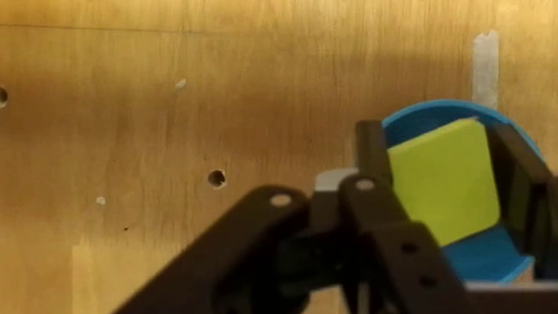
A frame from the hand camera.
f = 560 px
What's the spatial distance between the block at [448, 182] and the surface at [530, 252]? No need to be exact.
approx 1 in
If you stretched a string from the surface at [329, 202] straight to the cup at [485, 254], how long would it be? No need to be exact.
Looks like 5 in.
how far away is the surface at [122, 202] from the surface at [82, 61]
No need to be exact.
Estimated: 3 in.
